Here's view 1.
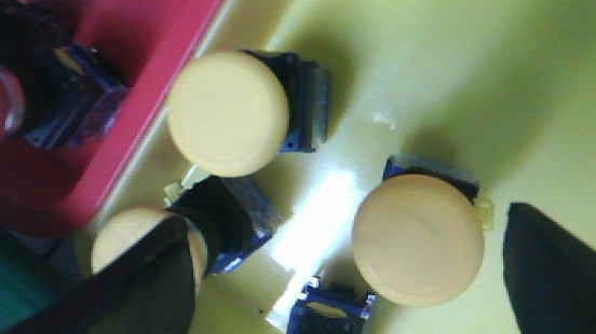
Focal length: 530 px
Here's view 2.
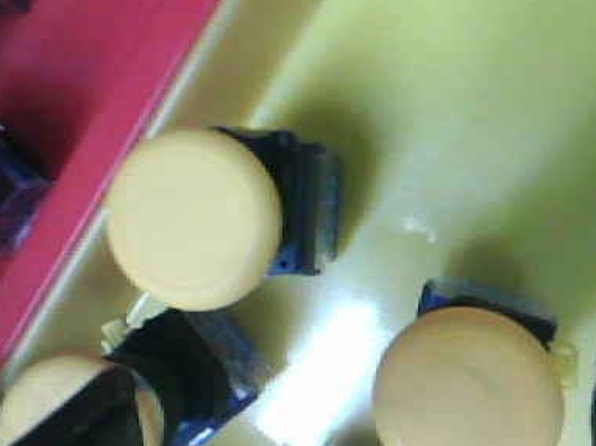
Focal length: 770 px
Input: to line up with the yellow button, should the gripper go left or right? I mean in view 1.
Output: right
